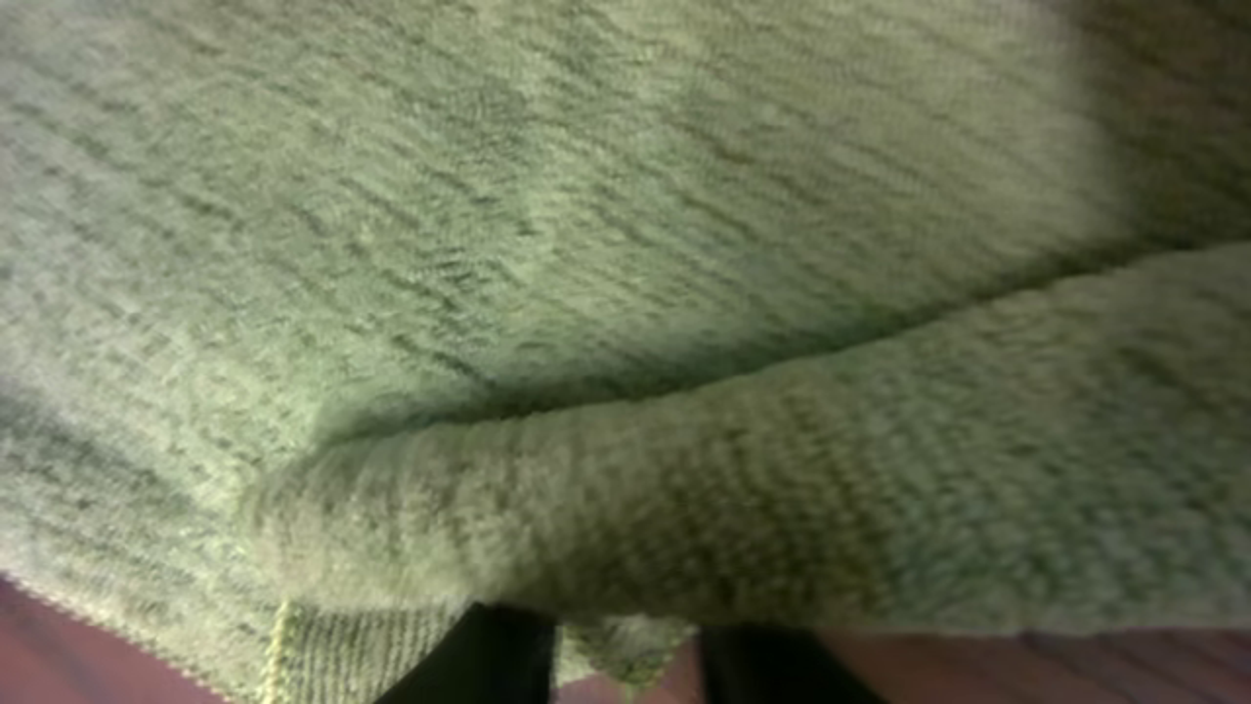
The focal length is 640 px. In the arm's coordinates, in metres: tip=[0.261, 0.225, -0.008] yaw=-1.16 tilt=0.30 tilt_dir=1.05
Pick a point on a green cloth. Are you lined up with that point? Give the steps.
Green cloth: at (646, 315)
Spot straight below the gripper: (625, 563)
Offset right in the image ≈ 0.002 m
Offset up in the image ≈ 0.040 m
Image right, in the arm's axes = (cos(yaw), sin(yaw)) = (cos(-1.16), sin(-1.16)) = (0.399, -0.917)
Image up, in the arm's axes = (-sin(yaw), cos(yaw)) = (0.917, 0.399)
Move = offset right · image right + offset up · image up = 0.002 · (0.399, -0.917) + 0.040 · (0.917, 0.399) = (0.037, 0.014) m
Target = tip + move = (0.261, 0.225) + (0.037, 0.014) = (0.298, 0.239) m
Distance to move = √(0.037² + 0.014²) = 0.040 m
Lined up (within 0.02 m)? 0.040 ≥ 0.02, so no
